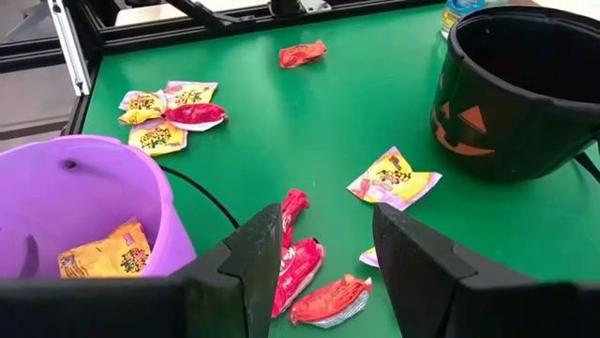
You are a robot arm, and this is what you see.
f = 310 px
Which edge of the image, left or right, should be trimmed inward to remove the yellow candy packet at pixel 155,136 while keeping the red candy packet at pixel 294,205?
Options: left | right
left
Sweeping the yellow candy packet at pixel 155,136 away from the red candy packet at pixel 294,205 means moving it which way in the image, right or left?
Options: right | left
left
